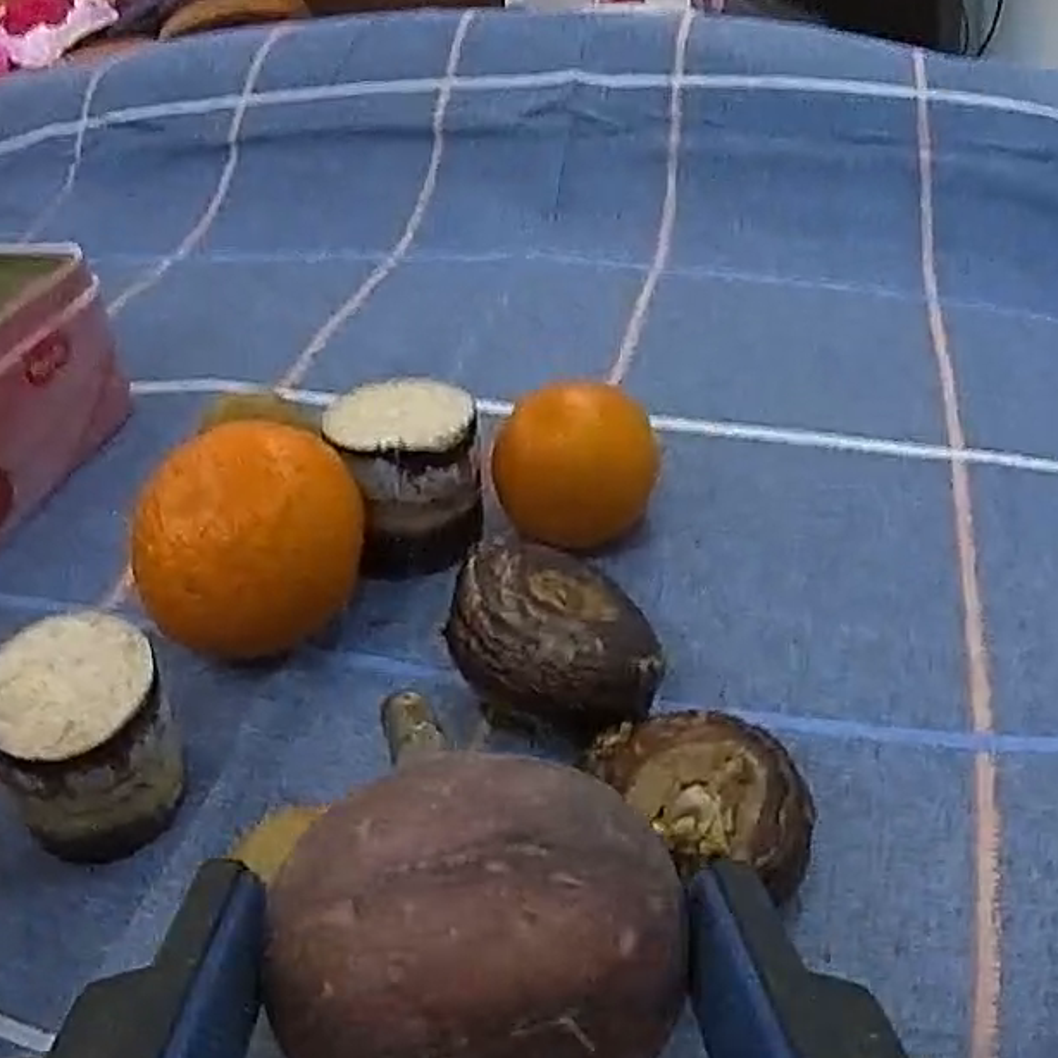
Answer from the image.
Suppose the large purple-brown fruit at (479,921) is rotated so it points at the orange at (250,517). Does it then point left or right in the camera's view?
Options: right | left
left
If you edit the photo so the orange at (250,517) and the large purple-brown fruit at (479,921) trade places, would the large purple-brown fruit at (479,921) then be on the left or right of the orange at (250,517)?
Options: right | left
left
